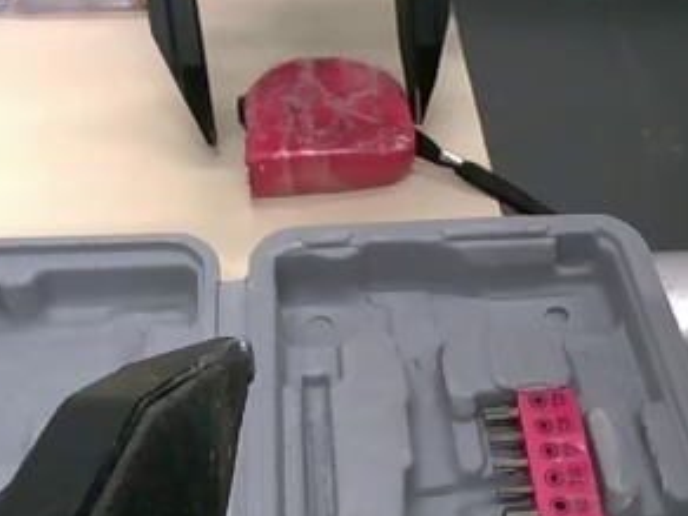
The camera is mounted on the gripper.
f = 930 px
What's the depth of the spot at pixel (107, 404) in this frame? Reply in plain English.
The camera is separated from the spot at pixel (107, 404) by 7.9 centimetres.
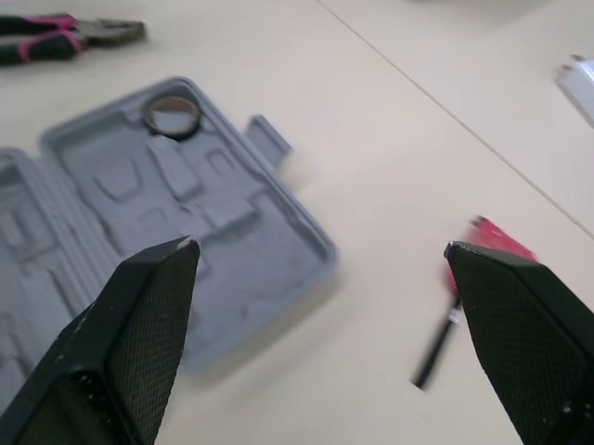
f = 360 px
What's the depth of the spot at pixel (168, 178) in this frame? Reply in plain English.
The camera is separated from the spot at pixel (168, 178) by 25.1 centimetres.
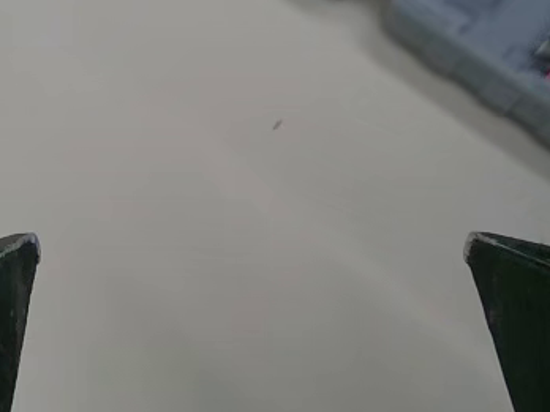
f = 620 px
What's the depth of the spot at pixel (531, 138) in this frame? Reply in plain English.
The camera is separated from the spot at pixel (531, 138) by 25.2 centimetres.
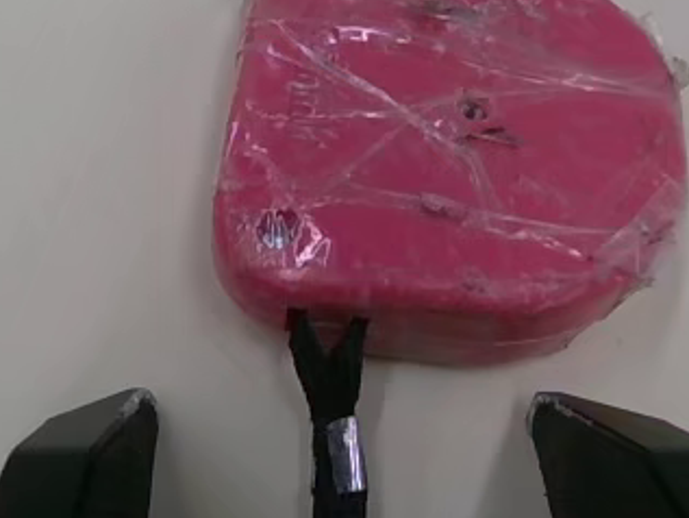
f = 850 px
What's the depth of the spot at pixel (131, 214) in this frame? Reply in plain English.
The camera is separated from the spot at pixel (131, 214) by 11.5 centimetres.
